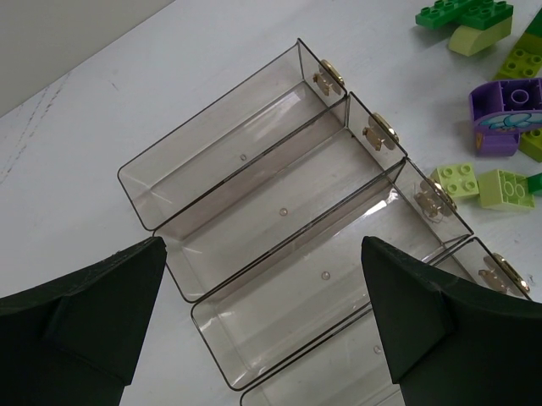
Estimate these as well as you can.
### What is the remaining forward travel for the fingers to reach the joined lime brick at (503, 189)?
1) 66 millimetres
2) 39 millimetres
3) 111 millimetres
3) 111 millimetres

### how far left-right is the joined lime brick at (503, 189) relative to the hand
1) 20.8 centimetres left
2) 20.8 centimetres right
2) 20.8 centimetres right

